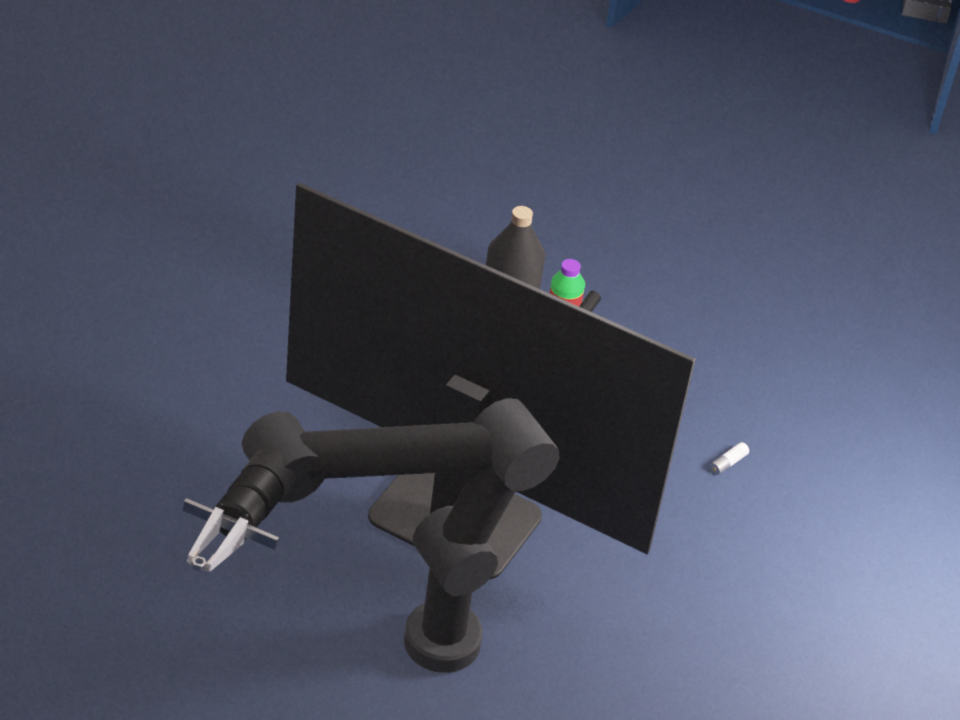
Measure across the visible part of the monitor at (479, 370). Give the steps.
Actual size ≈ 59.7 cm
Edges: (291, 287), (671, 456)
Size in the image = √((671 − 291)² + (456 − 287)²) = 416 px
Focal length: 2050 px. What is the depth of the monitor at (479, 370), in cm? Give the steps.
Distance = focal length × actual size ÷ size in the image = 2050 × 59.7 ÷ 416 = 294.2 cm
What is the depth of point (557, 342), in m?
2.697
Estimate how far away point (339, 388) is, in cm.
297.3
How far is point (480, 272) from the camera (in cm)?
269.4
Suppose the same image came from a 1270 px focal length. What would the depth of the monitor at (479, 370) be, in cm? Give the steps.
Distance = focal length × actual size ÷ size in the image = 1270 × 59.7 ÷ 416 = 182.3 cm
